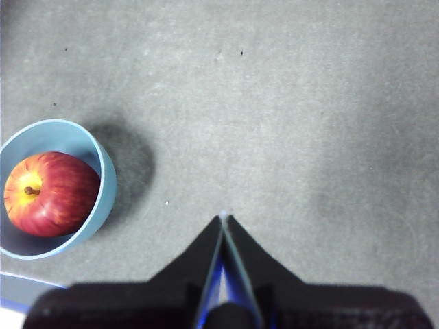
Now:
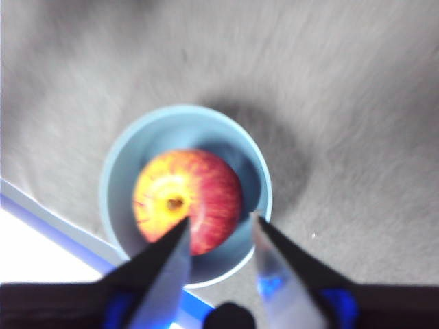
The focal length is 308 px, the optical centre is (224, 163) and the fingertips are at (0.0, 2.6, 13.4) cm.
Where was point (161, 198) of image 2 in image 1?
[21, 189]
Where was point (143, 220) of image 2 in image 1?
[8, 210]
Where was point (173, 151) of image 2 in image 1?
[32, 157]
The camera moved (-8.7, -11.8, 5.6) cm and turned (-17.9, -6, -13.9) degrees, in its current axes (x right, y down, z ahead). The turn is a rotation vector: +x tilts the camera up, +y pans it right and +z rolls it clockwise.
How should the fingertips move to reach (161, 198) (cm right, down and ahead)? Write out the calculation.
Same point in image 1: (21, 189)
Lens distortion: small
Corrected for the turn = (21, 189) rotated by (17.9, 6, 13.9) degrees = (68, 48)
Disparity in y = 48 - 198 = -150 px
Pixels from centre = 48 - 163 = -115 px
Depth = (focal length * move down - pixels from centre * move ahead) / disparity = (308 * (-11.8) - (-115) * 5.6) / (-150) = (-3634.4 - (-644)) / (-150) = -2990.4 / (-150) = 19.9 cm
Right of the camera = (x - centre x) * depth / focal length = (161 - 224) * 19.9 / 308 = -4.1 cm
Down from the camera = (y - centre y) * depth / focal length = (198 - 163) * 19.9 / 308 = 2.3 cm
Offset = (right, down, depth) - fingertips = (-4.1, 2.3, 19.9) - (0.0, 2.6, 13.4) = (-4.1, -0.3, 6.5) cm
Between the fingers? no
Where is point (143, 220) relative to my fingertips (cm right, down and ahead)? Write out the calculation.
Same point in image 1: (8, 210)
Lens distortion: small
Corrected for the turn = (8, 210) rotated by (17.9, 6, 13.9) degrees = (55, 66)
Disparity in y = 66 - 220 = -154 px
Pixels from centre = 66 - 163 = -97 px
Depth = (focal length * move down - pixels from centre * move ahead) / disparity = (308 * (-11.8) - (-97) * 5.6) / (-154) = (-3634.4 - (-543.2)) / (-154) = -3091.2 / (-154) = 20.1 cm
Right of the camera = (x - centre x) * depth / focal length = (143 - 224) * 20.1 / 308 = -5.3 cm
Down from the camera = (y - centre y) * depth / focal length = (220 - 163) * 20.1 / 308 = 3.7 cm
Offset = (right, down, depth) - fingertips = (-5.3, 3.7, 20.1) - (0.0, 2.6, 13.4) = (-5.3, 1.1, 6.7) cm
Between the fingers? no
